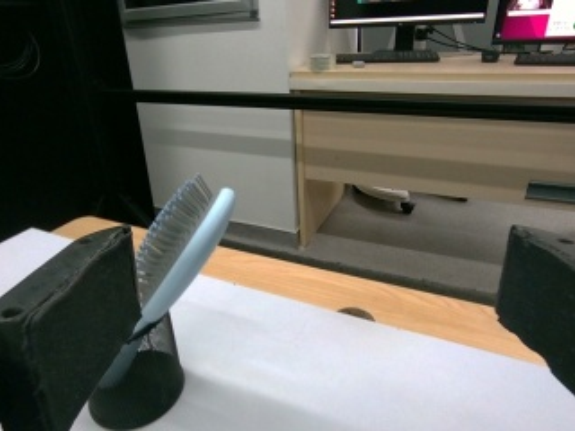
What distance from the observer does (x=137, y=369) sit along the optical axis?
29.4cm

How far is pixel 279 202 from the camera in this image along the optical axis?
1.64 m

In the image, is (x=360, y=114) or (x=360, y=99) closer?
(x=360, y=99)

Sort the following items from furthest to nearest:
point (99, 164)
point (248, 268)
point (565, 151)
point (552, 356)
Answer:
1. point (99, 164)
2. point (565, 151)
3. point (248, 268)
4. point (552, 356)

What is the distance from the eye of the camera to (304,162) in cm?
156.3

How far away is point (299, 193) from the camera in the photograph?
159.9 centimetres

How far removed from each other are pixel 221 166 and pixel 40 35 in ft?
2.60

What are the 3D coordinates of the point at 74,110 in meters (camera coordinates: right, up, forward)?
(-0.804, 0.397, 1.453)

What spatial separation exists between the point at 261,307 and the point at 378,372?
14.7 centimetres

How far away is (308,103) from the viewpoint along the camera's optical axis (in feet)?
3.64

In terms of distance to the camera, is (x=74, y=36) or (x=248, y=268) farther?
(x=74, y=36)

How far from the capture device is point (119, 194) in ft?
5.18

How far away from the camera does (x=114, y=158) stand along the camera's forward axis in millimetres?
1538

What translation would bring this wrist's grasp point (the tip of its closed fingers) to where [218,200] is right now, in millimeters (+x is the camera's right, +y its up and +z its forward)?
(-51, 16, 135)

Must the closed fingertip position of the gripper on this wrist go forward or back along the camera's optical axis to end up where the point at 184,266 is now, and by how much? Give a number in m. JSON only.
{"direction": "forward", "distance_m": 0.129}

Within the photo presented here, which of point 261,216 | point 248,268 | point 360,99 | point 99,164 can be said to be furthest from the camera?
point 261,216

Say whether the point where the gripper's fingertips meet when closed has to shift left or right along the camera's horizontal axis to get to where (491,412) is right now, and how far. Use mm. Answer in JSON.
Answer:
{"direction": "right", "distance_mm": 158}

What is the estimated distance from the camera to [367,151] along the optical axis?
56.53 inches

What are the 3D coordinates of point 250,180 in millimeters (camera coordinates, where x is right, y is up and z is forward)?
(-155, 147, 1641)

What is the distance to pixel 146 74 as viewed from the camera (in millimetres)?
1572

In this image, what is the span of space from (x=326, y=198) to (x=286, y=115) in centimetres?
53.5

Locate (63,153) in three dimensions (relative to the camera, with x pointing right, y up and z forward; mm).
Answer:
(-872, 242, 1501)

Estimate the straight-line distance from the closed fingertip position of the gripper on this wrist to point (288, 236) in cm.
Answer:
159.6

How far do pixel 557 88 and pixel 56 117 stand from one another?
1642 mm

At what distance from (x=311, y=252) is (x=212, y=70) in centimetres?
83.5

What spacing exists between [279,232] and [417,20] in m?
1.00
